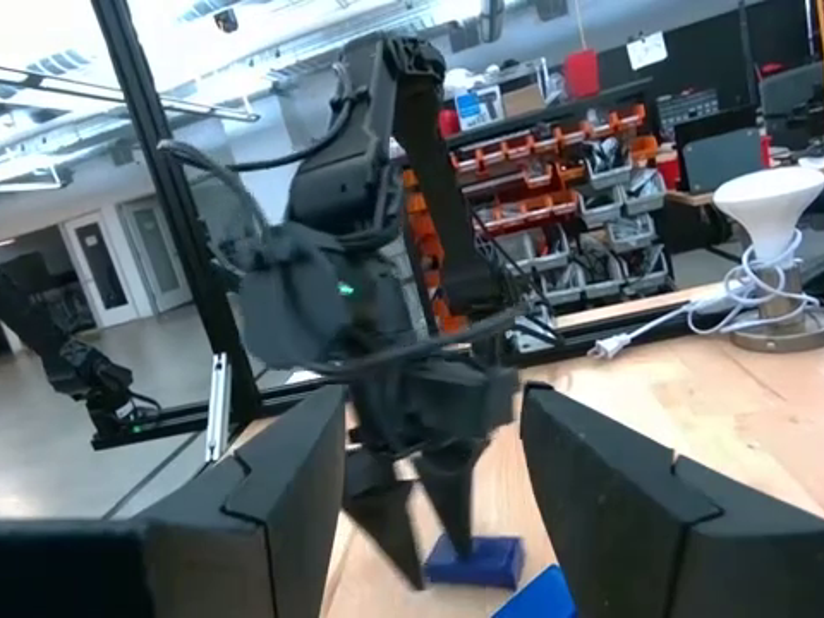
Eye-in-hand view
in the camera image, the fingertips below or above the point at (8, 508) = Above.
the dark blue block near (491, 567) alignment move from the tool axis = Right 6.4 cm, down 22.8 cm.
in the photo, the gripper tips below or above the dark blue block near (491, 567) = Above.
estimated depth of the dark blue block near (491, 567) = 36.3 cm.
